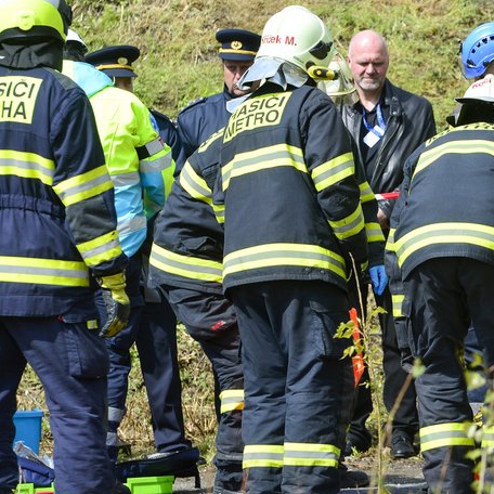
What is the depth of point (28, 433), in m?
16.141
